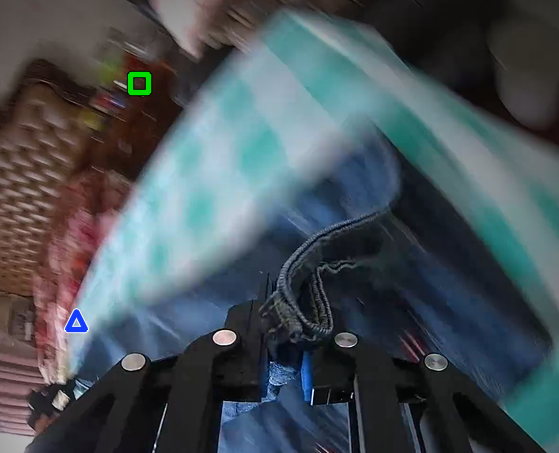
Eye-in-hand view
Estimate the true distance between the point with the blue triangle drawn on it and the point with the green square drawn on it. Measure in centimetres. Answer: 90.6cm
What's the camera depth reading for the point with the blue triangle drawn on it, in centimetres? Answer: 73.9cm
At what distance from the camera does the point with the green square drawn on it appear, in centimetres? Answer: 95.6cm
